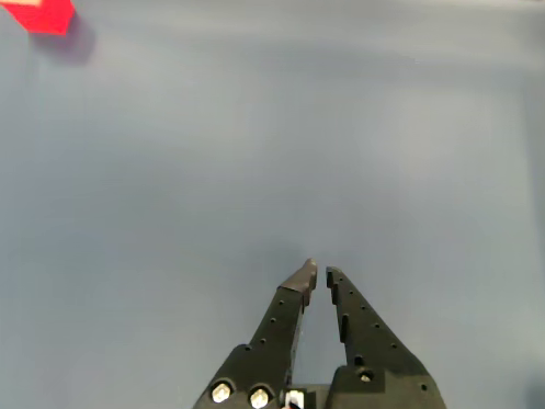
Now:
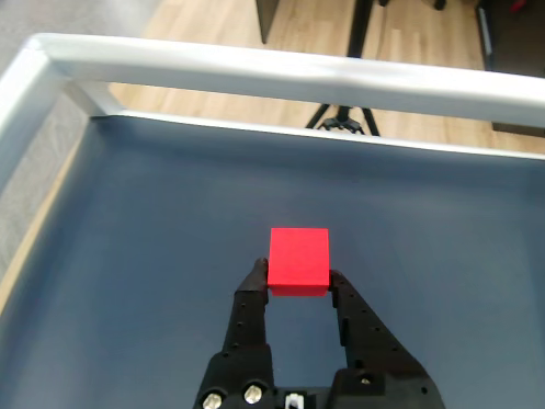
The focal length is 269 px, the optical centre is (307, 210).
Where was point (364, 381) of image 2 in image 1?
on the gripper
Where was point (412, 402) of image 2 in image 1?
on the gripper
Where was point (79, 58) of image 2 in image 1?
out of view
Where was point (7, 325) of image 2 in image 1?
out of view
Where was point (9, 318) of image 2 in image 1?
out of view
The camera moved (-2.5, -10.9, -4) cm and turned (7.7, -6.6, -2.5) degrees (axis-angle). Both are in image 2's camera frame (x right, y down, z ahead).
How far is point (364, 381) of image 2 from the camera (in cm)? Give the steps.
Match in image 1: it moves with the camera, so can't triangulate
Depth by eye ≈ 8.0 cm
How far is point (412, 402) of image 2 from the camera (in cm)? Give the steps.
Match in image 1: it moves with the camera, so can't triangulate
Depth by eye ≈ 7.3 cm
